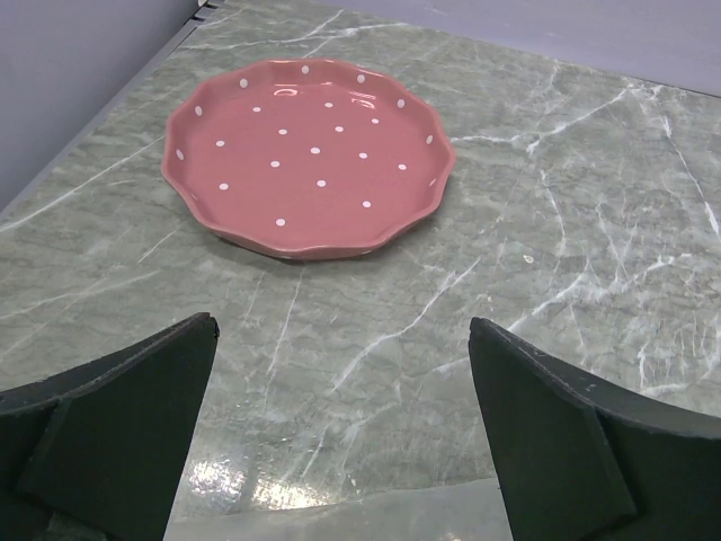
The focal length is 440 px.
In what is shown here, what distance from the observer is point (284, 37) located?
0.416m

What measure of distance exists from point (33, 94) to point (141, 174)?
0.331 feet

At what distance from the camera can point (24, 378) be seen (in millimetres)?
216

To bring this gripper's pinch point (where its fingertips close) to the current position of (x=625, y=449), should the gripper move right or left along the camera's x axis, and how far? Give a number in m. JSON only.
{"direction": "right", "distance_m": 0.044}

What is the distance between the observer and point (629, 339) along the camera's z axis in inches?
10.34

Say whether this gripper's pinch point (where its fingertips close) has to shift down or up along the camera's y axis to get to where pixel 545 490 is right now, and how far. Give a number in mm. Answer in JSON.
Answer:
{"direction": "down", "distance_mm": 26}

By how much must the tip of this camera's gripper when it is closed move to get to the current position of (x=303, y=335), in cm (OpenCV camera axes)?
(-2.5, 1.6, 9.4)

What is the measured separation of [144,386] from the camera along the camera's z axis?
101 millimetres

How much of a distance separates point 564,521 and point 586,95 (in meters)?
0.431

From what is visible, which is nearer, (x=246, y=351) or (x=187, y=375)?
(x=187, y=375)

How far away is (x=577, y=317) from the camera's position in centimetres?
26.8

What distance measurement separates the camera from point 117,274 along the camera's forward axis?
0.834 feet

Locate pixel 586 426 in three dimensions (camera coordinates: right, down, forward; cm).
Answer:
(3.8, 2.6, 7.3)

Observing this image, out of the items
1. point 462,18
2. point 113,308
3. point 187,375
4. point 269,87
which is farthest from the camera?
point 462,18

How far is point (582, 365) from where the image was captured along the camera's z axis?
0.819 ft

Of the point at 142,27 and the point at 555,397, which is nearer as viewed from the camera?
the point at 555,397

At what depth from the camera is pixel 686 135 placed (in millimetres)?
390

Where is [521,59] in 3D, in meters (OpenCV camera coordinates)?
(0.162, -0.214, 0.436)

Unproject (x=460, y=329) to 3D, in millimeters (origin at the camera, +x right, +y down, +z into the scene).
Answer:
(59, 33, 255)

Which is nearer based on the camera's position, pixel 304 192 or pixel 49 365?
pixel 49 365

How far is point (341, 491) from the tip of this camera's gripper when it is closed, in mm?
97

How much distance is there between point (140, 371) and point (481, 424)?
17.8 centimetres

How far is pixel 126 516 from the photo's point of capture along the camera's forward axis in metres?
0.095

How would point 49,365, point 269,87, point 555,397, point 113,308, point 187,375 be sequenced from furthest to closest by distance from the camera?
point 269,87 → point 113,308 → point 49,365 → point 187,375 → point 555,397

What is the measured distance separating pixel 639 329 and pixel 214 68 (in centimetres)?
38.1

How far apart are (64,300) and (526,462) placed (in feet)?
0.814

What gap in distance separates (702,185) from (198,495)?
0.420 m
